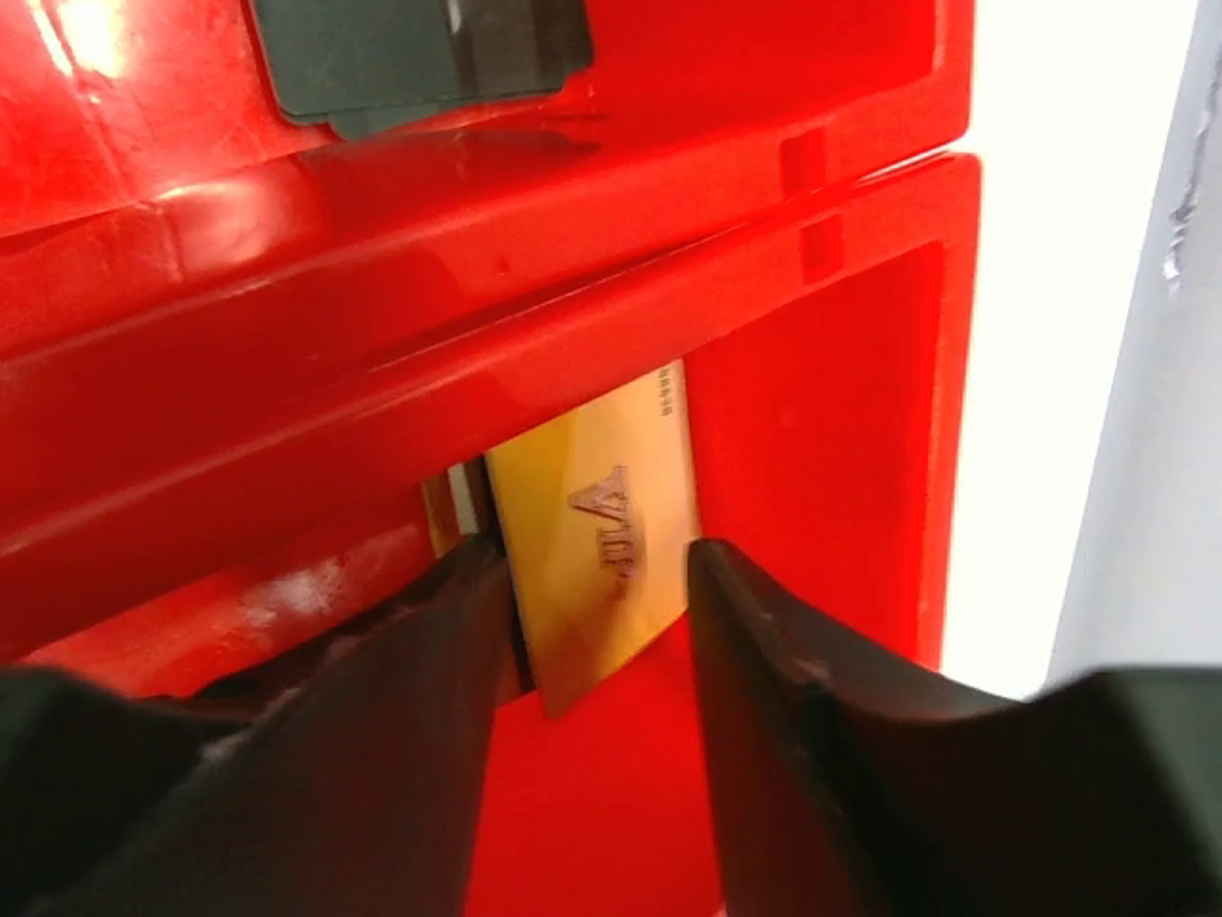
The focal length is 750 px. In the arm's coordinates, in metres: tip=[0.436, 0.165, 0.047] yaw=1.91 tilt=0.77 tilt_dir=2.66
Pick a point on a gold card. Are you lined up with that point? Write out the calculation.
Gold card: pixel (596, 495)
Going straight down, the gripper lands at: (594, 552)
Gap right in the image ≈ 0.000 m
Gap up in the image ≈ 0.013 m
Image right, in the arm's axes = (cos(yaw), sin(yaw)) = (cos(1.91), sin(1.91)) = (-0.333, 0.943)
Image up, in the arm's axes = (-sin(yaw), cos(yaw)) = (-0.943, -0.333)
Move = gap right × image right + gap up × image up = 0.000 × (-0.333, 0.943) + 0.013 × (-0.943, -0.333) = (-0.012, -0.004) m
Goal = tip + move = (0.436, 0.165) + (-0.012, -0.004) = (0.424, 0.161) m
Distance to move = √((-0.012)² + (-0.004)²) = 0.013 m
Lined up (within 0.02 m)? 0.013 < 0.02, so yes
